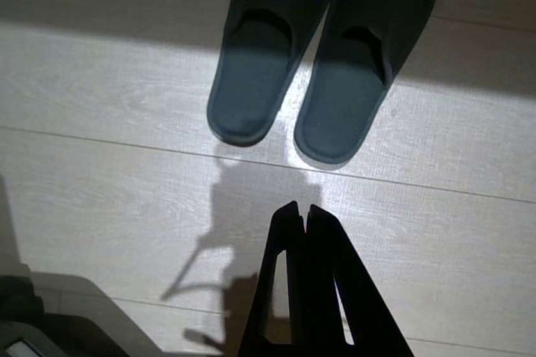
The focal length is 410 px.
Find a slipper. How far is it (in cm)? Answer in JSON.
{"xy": [374, 27], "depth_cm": 42.7}
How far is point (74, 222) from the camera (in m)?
0.517
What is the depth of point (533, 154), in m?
0.502
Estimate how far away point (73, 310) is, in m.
0.534
